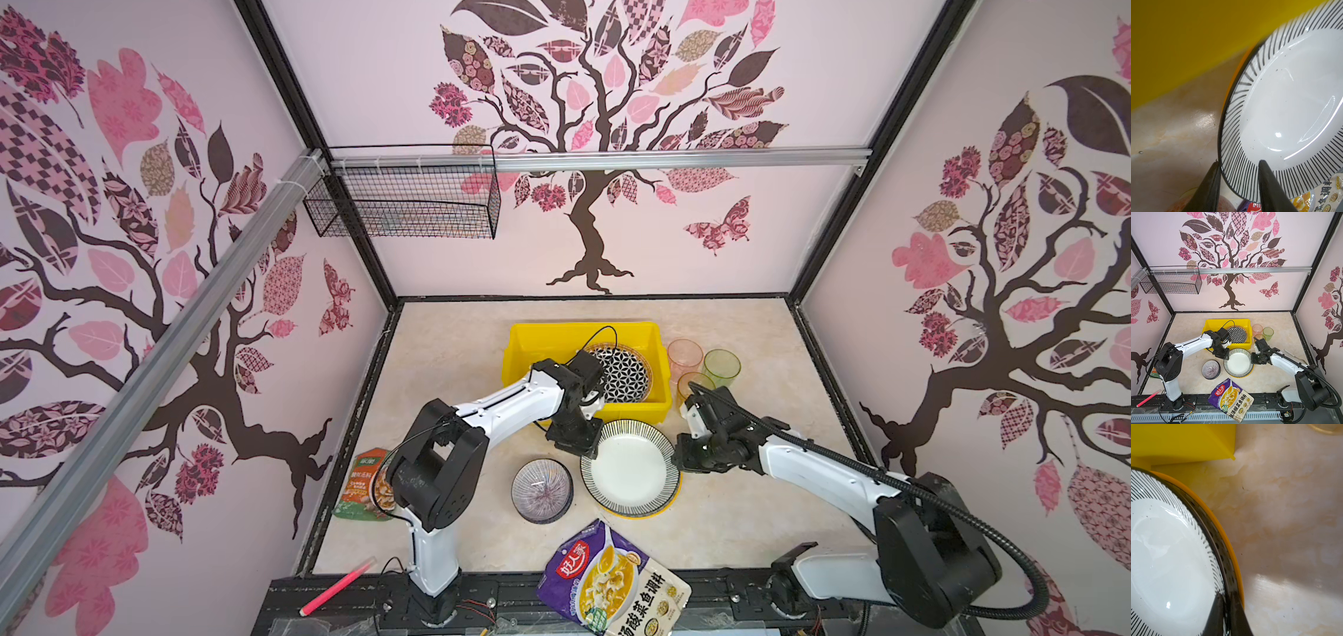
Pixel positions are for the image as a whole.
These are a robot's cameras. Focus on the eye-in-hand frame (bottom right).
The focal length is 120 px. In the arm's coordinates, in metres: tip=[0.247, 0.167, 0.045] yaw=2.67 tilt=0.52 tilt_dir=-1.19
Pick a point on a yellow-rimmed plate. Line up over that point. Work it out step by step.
Yellow-rimmed plate: at (1237, 570)
Going straight down, the gripper lands at: (1239, 574)
Gap right in the picture ~ 0.010 m
Gap up in the picture ~ 0.023 m
Picture right, in the arm's axes = (cos(yaw), sin(yaw)) = (cos(2.67), sin(2.67)) = (-0.891, 0.454)
Picture up, in the arm's axes = (-sin(yaw), cos(yaw)) = (-0.454, -0.891)
Move = gap right * picture right + gap up * picture up = 0.010 * (-0.891, 0.454) + 0.023 * (-0.454, -0.891) = (-0.019, -0.016) m
New position = tip + move = (0.247, 0.167) + (-0.019, -0.016) = (0.228, 0.151) m
Length of the move = sqrt((-0.019)**2 + (-0.016)**2) = 0.025 m
Already lined up (within 0.02 m)? 0.025 >= 0.02, so no
